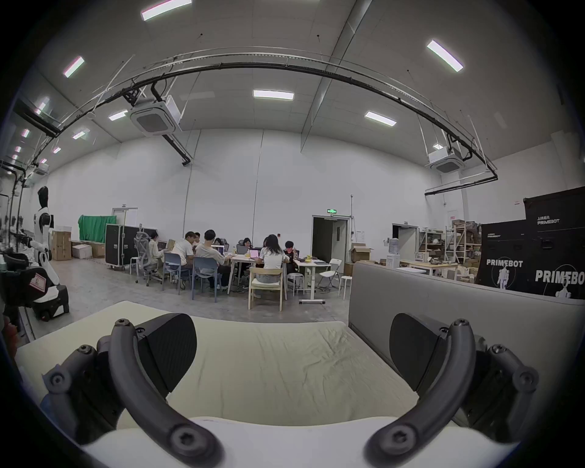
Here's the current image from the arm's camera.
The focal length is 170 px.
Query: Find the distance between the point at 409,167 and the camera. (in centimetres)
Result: ~729.4 cm
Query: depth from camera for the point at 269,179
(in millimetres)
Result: ~6111 mm
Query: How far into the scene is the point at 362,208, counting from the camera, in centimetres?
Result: ~668.5 cm
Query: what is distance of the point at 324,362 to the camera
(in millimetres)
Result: ~760 mm
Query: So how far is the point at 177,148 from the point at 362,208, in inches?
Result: ~281.1 in
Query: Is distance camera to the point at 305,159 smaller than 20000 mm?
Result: yes
